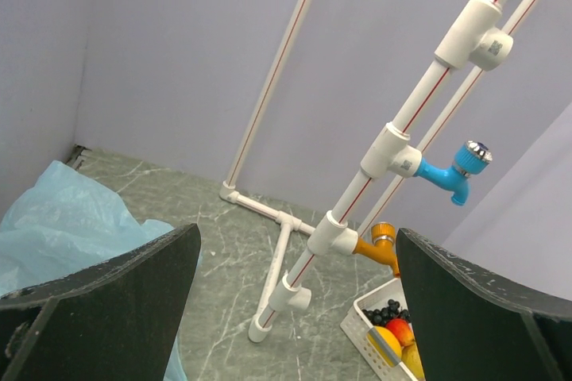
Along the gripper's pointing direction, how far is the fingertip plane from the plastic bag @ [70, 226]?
roughly 6.5in
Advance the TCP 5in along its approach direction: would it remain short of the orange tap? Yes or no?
yes
